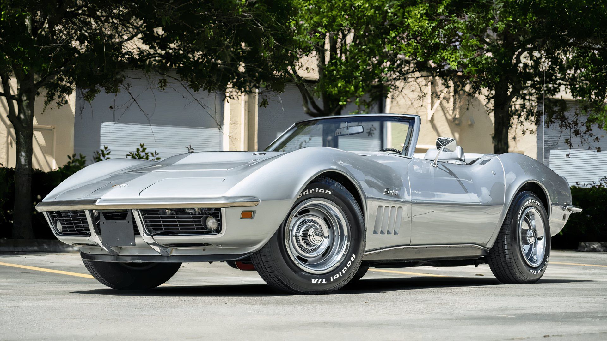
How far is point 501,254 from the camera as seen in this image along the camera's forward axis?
267 inches

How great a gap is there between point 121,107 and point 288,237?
1712cm

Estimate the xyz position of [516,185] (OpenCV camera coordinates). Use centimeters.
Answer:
(177, 13, 691)

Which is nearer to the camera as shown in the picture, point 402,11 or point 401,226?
point 401,226

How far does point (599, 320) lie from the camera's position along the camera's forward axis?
4055 mm

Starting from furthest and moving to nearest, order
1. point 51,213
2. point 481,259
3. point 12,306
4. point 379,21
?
point 379,21
point 481,259
point 51,213
point 12,306

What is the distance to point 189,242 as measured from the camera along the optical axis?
5059mm

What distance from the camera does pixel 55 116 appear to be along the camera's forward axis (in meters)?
21.3

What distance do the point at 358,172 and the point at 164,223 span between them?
138cm

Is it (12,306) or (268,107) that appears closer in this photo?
(12,306)

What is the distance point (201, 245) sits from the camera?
510 cm

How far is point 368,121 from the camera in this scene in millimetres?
6703

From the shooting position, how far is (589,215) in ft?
51.1

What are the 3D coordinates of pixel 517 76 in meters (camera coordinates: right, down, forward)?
(3.95, -1.74, 15.41)

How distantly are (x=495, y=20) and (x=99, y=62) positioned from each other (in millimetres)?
7138

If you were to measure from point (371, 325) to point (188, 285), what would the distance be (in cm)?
325

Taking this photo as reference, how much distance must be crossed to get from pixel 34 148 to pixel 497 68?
12133mm

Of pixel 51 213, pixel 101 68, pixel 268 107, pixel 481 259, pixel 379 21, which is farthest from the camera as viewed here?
pixel 268 107

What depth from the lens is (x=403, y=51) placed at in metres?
15.4

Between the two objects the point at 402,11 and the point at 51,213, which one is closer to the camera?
the point at 51,213

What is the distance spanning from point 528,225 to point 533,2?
26.1 feet

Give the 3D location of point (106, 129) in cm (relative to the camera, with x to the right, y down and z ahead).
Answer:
(-518, -108, 2189)

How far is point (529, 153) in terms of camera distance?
1071 inches
